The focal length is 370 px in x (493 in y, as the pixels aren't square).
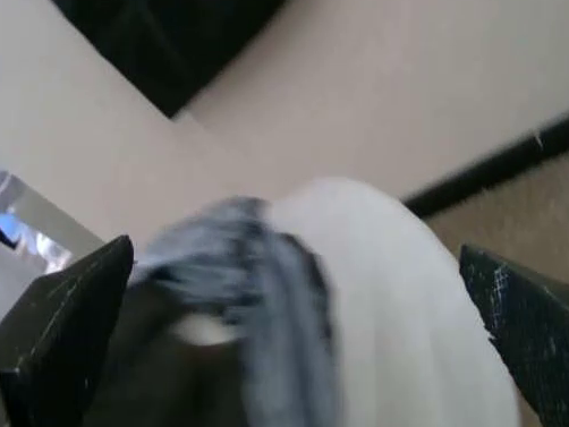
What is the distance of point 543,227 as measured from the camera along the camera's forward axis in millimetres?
550

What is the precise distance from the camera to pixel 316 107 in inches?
21.85

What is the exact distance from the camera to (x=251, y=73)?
52.4 cm

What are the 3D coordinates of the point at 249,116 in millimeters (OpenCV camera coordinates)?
(-55, -112, 570)

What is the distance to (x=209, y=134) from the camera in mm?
595

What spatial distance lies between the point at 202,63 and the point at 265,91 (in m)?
0.102

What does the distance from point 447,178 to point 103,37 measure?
0.539 m

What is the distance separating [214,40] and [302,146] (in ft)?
0.656

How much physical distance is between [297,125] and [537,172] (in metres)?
0.365

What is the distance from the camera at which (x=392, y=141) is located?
1.921 ft

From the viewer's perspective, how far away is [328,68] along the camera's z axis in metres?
0.515

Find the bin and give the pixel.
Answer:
[392,338]

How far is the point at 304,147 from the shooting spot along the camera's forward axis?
1.981 feet

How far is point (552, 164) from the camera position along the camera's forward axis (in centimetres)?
57.6

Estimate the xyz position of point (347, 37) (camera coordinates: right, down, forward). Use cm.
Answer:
(7.9, -16.8, 48.7)
